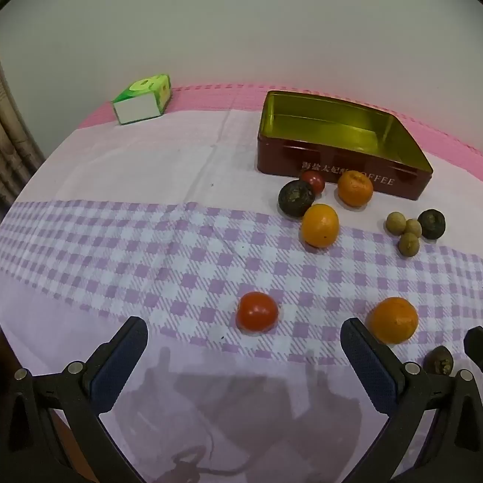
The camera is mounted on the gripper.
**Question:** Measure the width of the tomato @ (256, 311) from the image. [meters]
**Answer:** 0.030 meters

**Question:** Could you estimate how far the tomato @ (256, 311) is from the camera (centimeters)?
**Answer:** 15.9 centimeters

